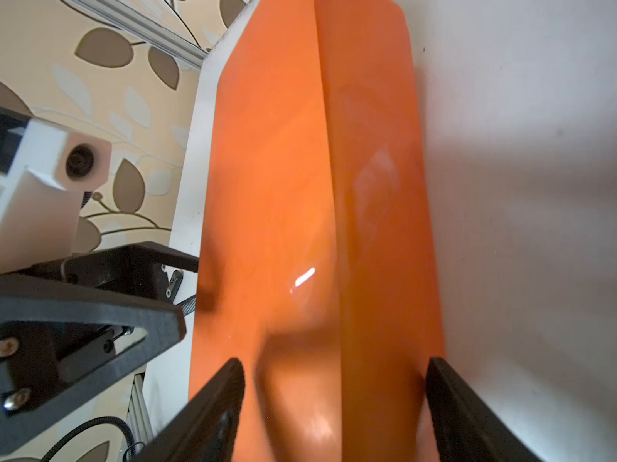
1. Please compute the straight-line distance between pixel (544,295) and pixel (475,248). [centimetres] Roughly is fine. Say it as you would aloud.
three centimetres
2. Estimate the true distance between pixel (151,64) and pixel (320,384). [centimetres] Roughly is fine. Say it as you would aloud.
seventy-eight centimetres
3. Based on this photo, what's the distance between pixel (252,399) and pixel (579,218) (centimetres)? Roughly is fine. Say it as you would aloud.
fourteen centimetres
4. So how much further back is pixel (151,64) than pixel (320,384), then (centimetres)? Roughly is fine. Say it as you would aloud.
fifty-six centimetres
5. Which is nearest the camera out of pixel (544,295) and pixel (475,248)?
pixel (544,295)
